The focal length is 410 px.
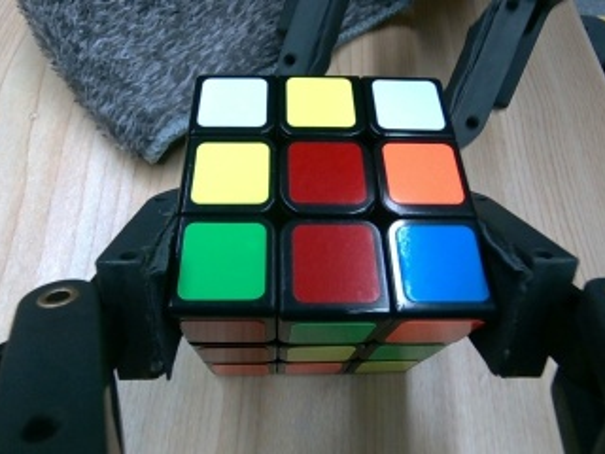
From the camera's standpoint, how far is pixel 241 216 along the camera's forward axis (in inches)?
2.91

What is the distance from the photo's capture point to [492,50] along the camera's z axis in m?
0.097

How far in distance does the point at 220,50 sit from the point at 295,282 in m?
0.116

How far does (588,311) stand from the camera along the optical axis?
0.209 ft

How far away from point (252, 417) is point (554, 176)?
135mm

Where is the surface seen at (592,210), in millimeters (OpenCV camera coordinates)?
(102, -6, 147)

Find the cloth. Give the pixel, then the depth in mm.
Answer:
[171,65], 146 mm

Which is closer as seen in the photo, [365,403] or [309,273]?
[309,273]

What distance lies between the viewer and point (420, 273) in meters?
0.071

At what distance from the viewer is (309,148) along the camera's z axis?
0.080 m

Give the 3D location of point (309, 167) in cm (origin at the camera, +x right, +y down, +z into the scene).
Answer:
(0.1, -1.1, 7.8)

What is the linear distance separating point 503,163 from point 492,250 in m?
0.096

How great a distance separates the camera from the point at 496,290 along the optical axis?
7.3cm

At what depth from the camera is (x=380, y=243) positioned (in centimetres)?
7.3

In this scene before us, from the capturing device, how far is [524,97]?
173 millimetres

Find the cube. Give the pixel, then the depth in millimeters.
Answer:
[331, 190], 76 millimeters

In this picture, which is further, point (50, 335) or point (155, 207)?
point (155, 207)

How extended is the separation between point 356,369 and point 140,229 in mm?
68

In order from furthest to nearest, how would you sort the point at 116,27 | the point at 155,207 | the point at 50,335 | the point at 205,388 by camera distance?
the point at 116,27, the point at 205,388, the point at 155,207, the point at 50,335
